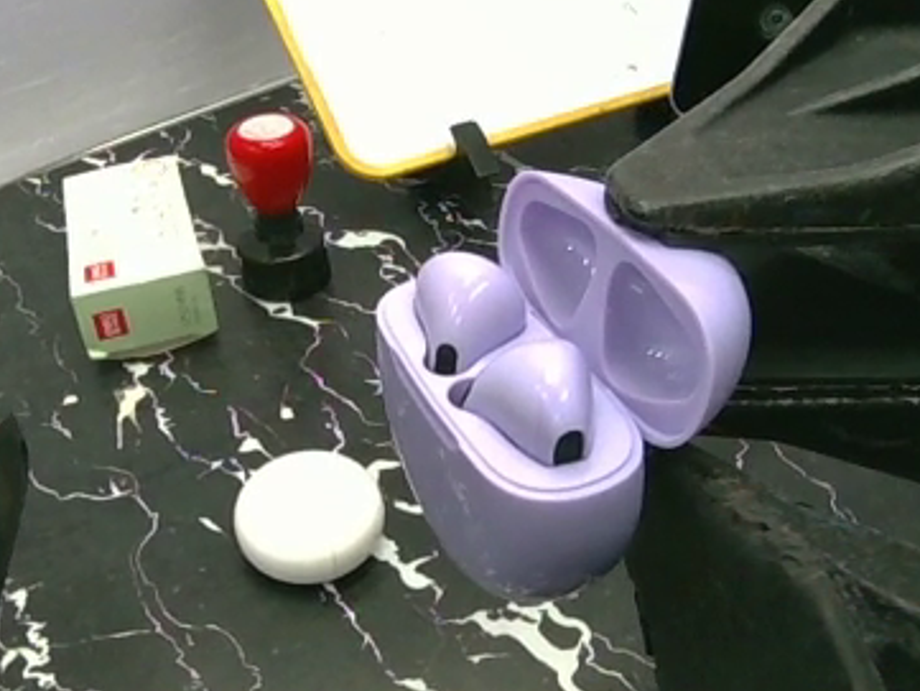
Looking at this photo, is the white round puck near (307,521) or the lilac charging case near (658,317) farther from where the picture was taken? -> white round puck
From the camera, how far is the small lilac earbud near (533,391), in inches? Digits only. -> 4.5
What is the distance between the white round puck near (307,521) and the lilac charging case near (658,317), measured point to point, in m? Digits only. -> 0.219
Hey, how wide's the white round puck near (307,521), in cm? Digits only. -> 4.8
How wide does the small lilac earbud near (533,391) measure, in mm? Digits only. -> 13
